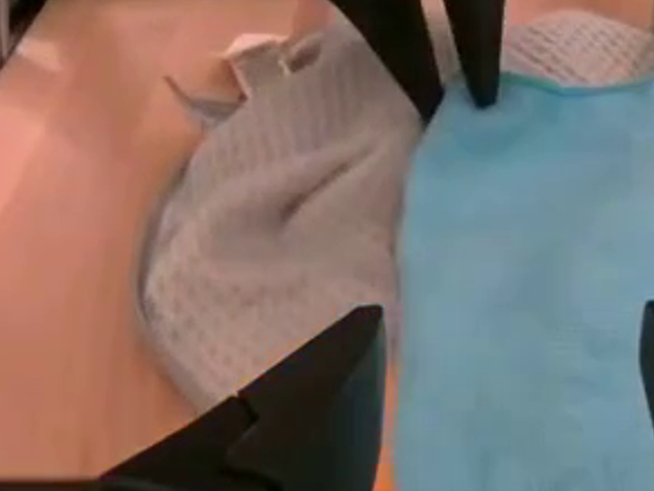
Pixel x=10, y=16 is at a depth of 43.6 centimetres.
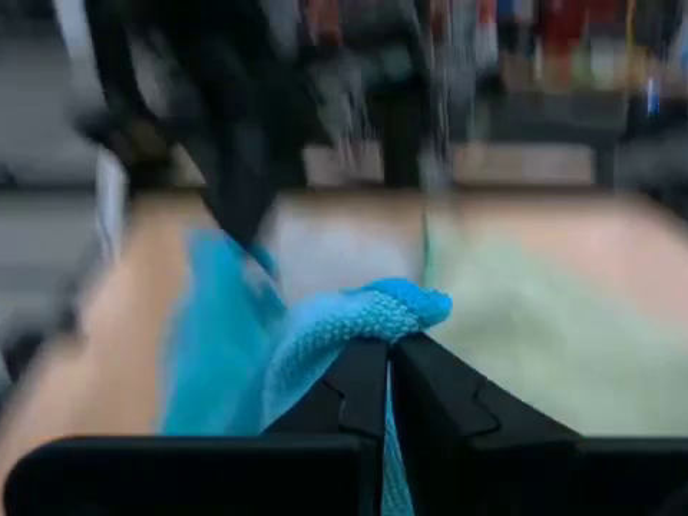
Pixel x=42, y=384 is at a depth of 35.3 centimetres.
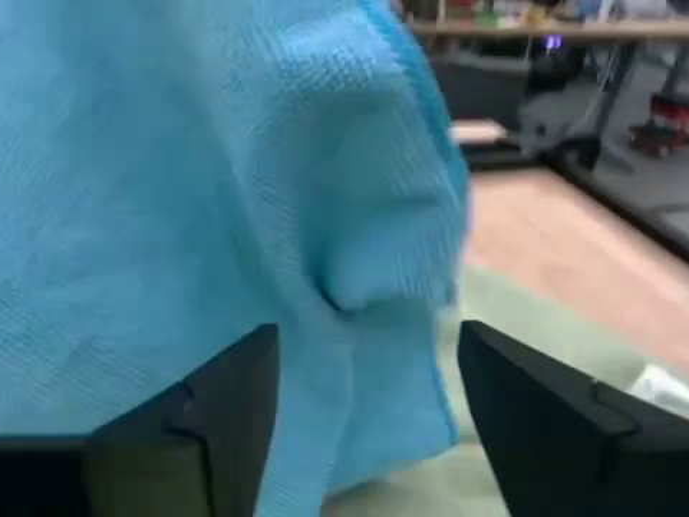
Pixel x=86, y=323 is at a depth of 13.8 centimetres.
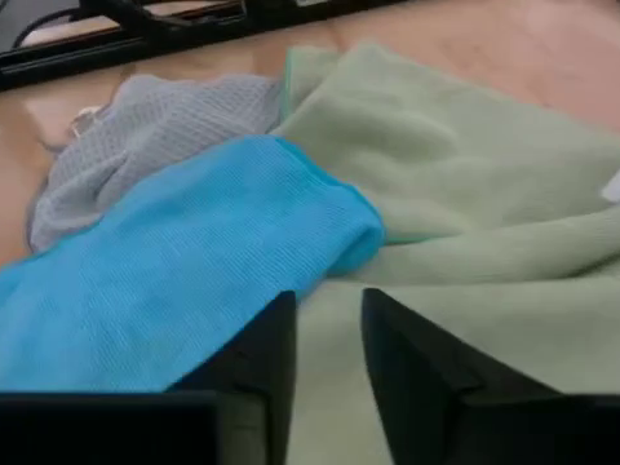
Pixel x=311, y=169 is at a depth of 24.1 centimetres.
